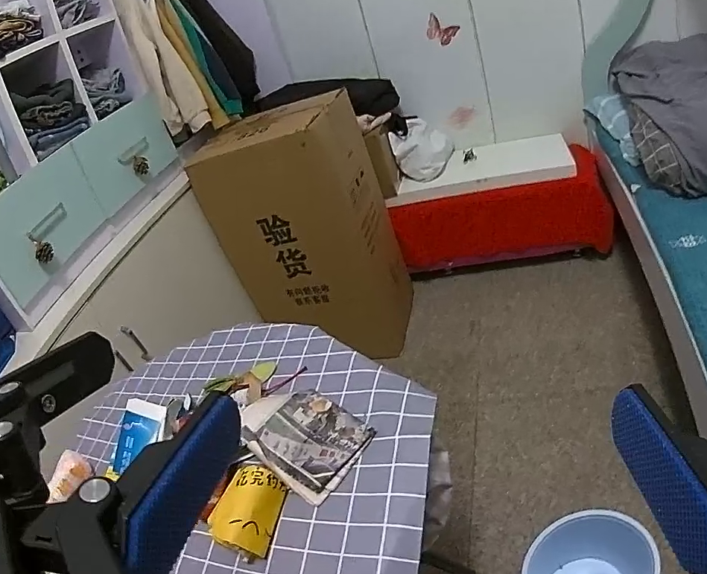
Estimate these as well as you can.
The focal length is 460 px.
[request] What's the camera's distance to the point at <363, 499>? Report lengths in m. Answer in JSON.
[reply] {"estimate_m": 0.42}
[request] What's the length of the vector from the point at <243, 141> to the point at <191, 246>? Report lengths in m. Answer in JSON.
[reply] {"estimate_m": 0.35}
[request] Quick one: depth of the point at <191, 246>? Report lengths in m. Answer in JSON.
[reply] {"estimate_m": 1.31}
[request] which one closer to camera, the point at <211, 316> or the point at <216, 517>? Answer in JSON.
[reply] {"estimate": "point at <216, 517>"}
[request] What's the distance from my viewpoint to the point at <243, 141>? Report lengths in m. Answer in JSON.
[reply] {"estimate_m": 1.20}
